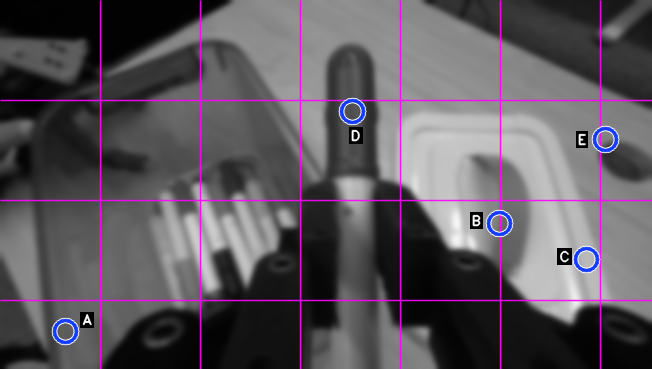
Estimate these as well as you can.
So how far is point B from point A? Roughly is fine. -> about 30 cm
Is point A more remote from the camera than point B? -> no
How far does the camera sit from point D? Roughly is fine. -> about 11 cm
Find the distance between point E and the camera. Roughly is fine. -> about 35 cm
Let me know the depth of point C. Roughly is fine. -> about 28 cm
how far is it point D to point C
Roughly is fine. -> about 29 cm
